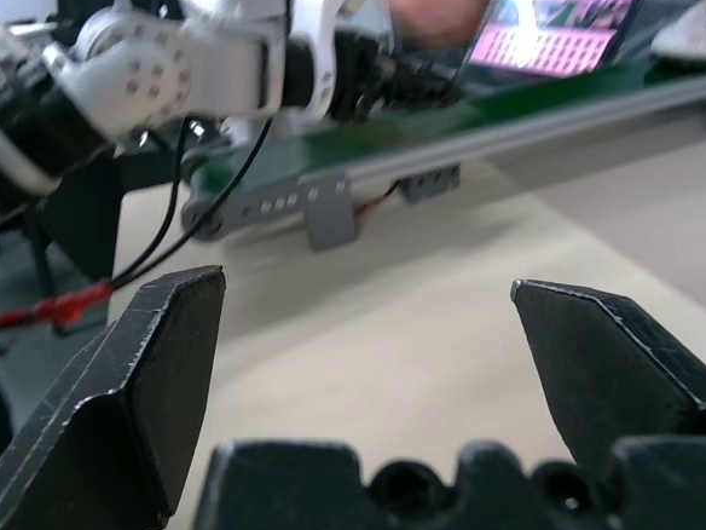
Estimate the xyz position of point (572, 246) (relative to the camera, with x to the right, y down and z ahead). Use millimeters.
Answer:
(172, -15, 382)

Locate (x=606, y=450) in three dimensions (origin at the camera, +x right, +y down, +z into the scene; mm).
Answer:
(39, 29, 75)

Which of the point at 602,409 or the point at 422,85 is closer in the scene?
the point at 602,409

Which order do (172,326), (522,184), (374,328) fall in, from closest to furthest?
(172,326) → (374,328) → (522,184)

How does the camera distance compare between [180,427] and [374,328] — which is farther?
[374,328]

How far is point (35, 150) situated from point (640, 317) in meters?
0.28

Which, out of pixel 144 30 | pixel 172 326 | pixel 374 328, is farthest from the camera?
pixel 374 328

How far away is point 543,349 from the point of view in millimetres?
96

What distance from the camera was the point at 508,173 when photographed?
493 millimetres

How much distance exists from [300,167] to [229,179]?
0.06 m

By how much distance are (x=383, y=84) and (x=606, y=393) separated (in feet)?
1.11

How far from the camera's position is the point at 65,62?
0.25m

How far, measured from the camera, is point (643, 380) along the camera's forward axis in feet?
0.22

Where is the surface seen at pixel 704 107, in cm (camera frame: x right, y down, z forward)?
(39.0, -17.6, 54.2)

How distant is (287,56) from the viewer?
0.31 metres

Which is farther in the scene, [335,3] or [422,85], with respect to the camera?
[422,85]

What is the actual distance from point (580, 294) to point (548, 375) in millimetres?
19

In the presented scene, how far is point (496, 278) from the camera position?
362 mm

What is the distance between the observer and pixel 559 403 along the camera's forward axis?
0.293 ft

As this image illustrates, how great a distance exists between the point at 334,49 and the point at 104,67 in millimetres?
150

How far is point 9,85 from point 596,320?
0.935ft

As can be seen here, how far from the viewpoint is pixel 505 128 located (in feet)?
1.43

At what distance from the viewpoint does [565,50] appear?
79.1cm
